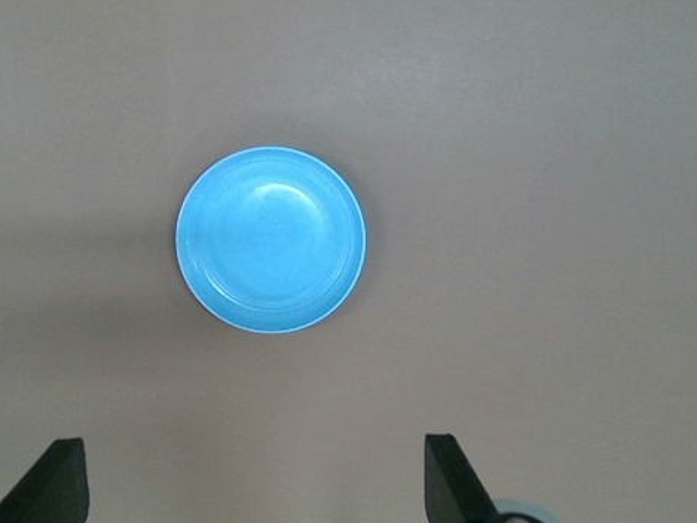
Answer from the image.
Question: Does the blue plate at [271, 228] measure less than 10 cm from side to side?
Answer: No.

